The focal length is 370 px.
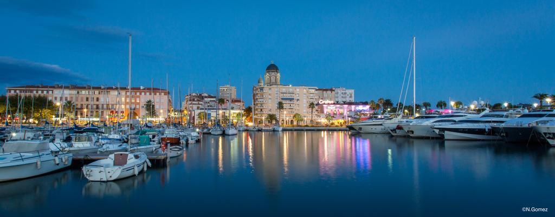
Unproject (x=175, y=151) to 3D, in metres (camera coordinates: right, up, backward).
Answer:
(-9.43, -3.97, -33.91)

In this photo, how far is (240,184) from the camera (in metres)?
21.9

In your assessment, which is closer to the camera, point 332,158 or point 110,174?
point 110,174

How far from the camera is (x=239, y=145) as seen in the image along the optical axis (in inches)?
1988

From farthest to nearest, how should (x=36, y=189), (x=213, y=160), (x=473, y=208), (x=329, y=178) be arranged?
(x=213, y=160) → (x=329, y=178) → (x=36, y=189) → (x=473, y=208)

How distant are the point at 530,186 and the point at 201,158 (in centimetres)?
2516

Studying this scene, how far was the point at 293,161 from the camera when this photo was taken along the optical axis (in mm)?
32094

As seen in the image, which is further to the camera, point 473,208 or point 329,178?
point 329,178

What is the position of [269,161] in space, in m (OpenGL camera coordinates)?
(-0.74, -4.67, -32.16)

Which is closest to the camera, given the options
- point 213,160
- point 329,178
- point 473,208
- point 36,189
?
point 473,208

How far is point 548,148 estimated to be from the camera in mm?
39688

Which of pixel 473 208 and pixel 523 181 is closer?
pixel 473 208

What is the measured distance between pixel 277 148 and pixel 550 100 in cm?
4627

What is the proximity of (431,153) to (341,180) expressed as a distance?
18.5m

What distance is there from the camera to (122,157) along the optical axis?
22438 millimetres

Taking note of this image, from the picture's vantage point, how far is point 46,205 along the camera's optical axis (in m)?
17.1

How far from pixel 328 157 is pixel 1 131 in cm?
5162

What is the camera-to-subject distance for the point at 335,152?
40625mm

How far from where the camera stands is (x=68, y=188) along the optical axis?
20.2 m

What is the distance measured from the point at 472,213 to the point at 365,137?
53.0m

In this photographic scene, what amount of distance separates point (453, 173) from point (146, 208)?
2014cm

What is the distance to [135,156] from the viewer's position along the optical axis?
2408cm

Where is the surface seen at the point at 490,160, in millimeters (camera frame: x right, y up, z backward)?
(18446, -4500, -31609)
